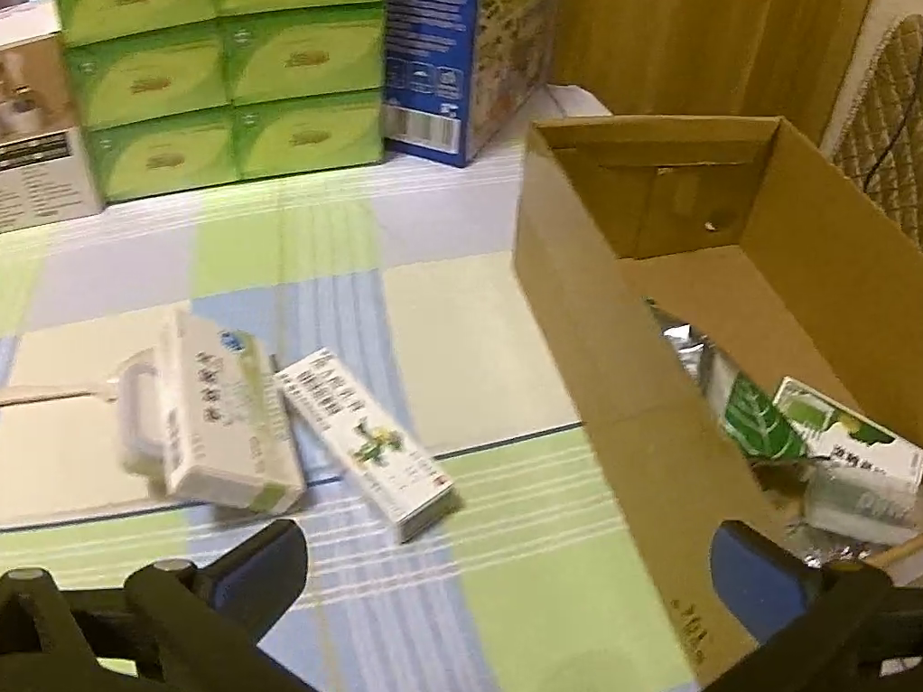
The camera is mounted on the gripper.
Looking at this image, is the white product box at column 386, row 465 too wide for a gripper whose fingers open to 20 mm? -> yes
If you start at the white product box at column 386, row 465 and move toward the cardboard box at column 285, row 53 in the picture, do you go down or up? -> up
